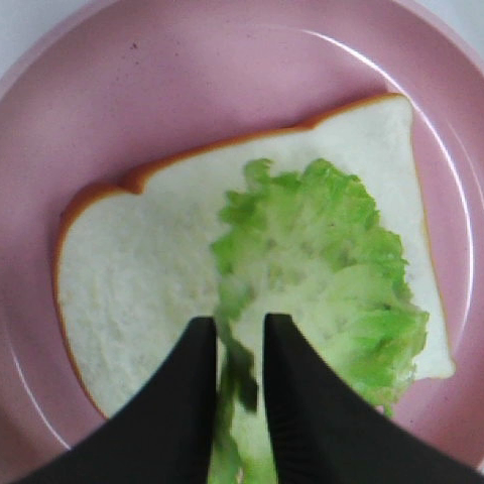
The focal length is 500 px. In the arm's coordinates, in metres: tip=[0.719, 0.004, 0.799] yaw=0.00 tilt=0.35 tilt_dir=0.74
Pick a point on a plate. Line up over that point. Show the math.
Plate: pixel (6, 202)
Spot straight below the gripper: (202, 305)
Offset right in the image: about -0.058 m
Offset up in the image: about 0.031 m
Image right, in the arm's axes = (cos(yaw), sin(yaw)) = (cos(0.00), sin(0.00)) = (1.000, 0.000)
Image up, in the arm's axes = (-sin(yaw), cos(yaw)) = (0.000, 1.000)
Move = offset right * image right + offset up * image up = -0.058 * (1.000, 0.000) + 0.031 * (0.000, 1.000) = (-0.058, 0.031) m
Goal = tip + move = (0.719, 0.004) + (-0.058, 0.031) = (0.661, 0.035) m
Length of the move = sqrt((-0.058)^2 + 0.031^2) = 0.066 m
Lined up to begin with (within 0.02 m)? 0.066 >= 0.02, so no
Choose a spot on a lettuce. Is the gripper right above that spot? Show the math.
Lettuce: pixel (319, 262)
Spot straight below the gripper: (202, 305)
Offset right in the image: about 0.038 m
Offset up in the image: about 0.012 m
Image right, in the arm's axes = (cos(yaw), sin(yaw)) = (cos(0.00), sin(0.00)) = (1.000, 0.000)
Image up, in the arm's axes = (-sin(yaw), cos(yaw)) = (0.000, 1.000)
Move = offset right * image right + offset up * image up = 0.038 * (1.000, 0.000) + 0.012 * (0.000, 1.000) = (0.038, 0.012) m
Goal = tip + move = (0.719, 0.004) + (0.038, 0.012) = (0.757, 0.016) m
Length of the move = sqrt(0.038^2 + 0.012^2) = 0.040 m
Lined up (within 0.02 m)? 0.040 >= 0.02, so no
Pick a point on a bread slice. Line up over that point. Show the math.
Bread slice: pixel (137, 272)
Spot straight below the gripper: (202, 305)
Offset right in the image: about -0.020 m
Offset up in the image: about 0.010 m
Image right, in the arm's axes = (cos(yaw), sin(yaw)) = (cos(0.00), sin(0.00)) = (1.000, 0.000)
Image up, in the arm's axes = (-sin(yaw), cos(yaw)) = (0.000, 1.000)
Move = offset right * image right + offset up * image up = -0.020 * (1.000, 0.000) + 0.010 * (0.000, 1.000) = (-0.020, 0.010) m
Goal = tip + move = (0.719, 0.004) + (-0.020, 0.010) = (0.699, 0.014) m
Length of the move = sqrt((-0.020)^2 + 0.010^2) = 0.022 m
Lined up to begin with (within 0.02 m)? 0.022 >= 0.02, so no
